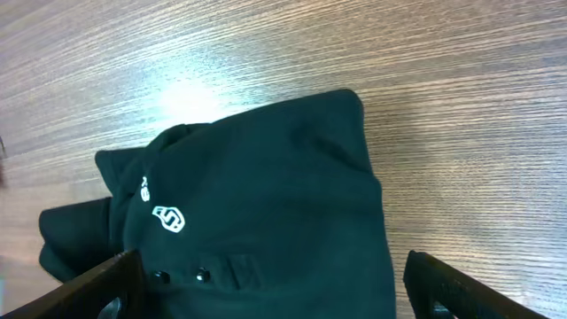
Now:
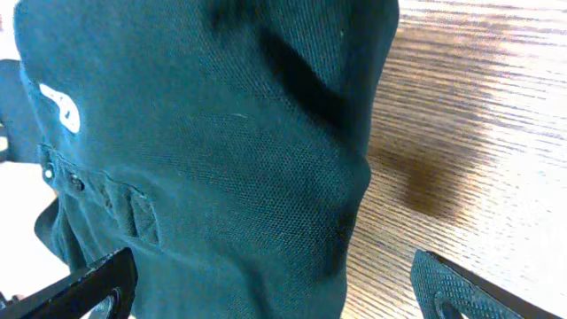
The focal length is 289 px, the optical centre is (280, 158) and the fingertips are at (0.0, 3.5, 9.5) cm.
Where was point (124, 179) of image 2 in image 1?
[224, 250]
